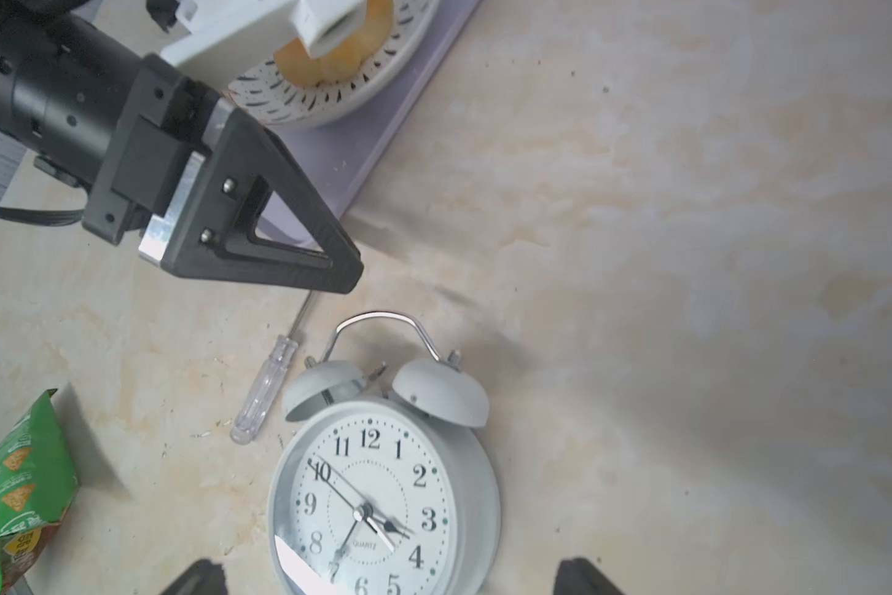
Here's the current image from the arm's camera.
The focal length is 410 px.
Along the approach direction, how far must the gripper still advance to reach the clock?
71mm
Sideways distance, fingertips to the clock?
left by 3mm
